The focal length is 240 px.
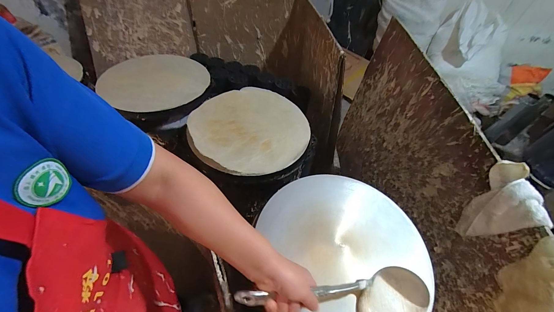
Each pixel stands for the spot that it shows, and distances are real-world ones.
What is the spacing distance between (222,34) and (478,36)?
218.0cm

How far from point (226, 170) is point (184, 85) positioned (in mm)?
426

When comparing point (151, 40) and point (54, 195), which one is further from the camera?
point (151, 40)

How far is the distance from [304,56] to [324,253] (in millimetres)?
1273

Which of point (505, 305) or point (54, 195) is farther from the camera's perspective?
point (505, 305)

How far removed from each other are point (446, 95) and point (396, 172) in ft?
1.11

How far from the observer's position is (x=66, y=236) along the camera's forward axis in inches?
9.40

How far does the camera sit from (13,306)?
20.1 centimetres

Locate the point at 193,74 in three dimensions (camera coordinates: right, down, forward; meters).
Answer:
(-0.321, -0.311, 0.906)

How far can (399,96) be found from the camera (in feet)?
3.32

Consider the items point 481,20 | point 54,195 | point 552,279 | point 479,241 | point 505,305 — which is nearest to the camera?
point 54,195

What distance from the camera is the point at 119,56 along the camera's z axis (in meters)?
1.44

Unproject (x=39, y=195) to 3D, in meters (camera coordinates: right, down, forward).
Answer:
(-0.217, 0.036, 0.215)

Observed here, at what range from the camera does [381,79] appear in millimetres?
1198

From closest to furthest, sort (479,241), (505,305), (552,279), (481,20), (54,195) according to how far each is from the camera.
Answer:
(54,195)
(552,279)
(505,305)
(479,241)
(481,20)

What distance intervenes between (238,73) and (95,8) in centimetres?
94.0

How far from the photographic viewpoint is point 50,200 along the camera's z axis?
22.6 centimetres

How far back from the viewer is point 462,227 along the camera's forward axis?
585mm

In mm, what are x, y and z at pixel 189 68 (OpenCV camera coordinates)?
(-350, -348, 935)

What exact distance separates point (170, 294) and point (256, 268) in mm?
510

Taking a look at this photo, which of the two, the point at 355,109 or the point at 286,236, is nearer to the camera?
the point at 286,236

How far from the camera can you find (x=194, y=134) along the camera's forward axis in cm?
68.6

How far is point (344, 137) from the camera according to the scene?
1632mm
